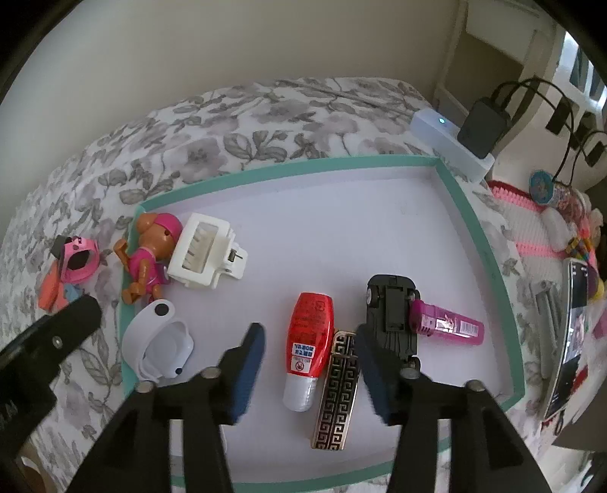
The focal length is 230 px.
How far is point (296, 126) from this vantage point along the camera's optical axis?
23.8cm

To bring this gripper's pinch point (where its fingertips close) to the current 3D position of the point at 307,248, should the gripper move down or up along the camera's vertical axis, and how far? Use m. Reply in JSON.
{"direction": "up", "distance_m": 0.050}

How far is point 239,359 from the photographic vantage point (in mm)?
82

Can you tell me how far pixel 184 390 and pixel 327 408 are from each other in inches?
3.46

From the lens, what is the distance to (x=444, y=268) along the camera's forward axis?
0.169 metres

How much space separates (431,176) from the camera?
0.196m

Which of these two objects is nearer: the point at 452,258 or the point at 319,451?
the point at 319,451

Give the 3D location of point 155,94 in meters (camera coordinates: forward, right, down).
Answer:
(0.281, -0.291, -0.332)

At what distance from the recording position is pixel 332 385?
125mm

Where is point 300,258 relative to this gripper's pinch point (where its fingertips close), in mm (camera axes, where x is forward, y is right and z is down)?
(44, -7, -43)

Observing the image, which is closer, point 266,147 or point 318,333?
point 318,333

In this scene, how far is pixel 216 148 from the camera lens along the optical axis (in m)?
0.219

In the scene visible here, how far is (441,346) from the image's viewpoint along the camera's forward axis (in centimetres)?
14.6

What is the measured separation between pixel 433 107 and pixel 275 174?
1.491 feet

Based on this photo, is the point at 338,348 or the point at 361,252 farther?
the point at 361,252

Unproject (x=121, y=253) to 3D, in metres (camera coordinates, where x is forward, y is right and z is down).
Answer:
(0.124, -0.129, -0.010)

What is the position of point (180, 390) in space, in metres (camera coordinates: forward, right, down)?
(0.064, -0.044, 0.042)

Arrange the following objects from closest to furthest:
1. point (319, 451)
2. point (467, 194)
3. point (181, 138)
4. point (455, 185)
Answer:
point (319, 451) < point (455, 185) < point (467, 194) < point (181, 138)

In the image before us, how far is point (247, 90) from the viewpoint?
0.935 ft

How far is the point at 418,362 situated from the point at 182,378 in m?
0.161

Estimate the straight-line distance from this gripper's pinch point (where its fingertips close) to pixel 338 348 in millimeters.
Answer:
21

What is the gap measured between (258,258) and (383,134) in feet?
0.676

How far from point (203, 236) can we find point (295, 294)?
3.05 inches

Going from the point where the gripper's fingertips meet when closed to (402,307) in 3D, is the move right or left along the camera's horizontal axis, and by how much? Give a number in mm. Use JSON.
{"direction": "right", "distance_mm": 56}

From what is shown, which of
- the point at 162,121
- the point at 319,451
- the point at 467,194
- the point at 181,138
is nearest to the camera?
the point at 319,451

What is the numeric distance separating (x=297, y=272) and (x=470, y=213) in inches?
6.12

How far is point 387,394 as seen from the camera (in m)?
0.063
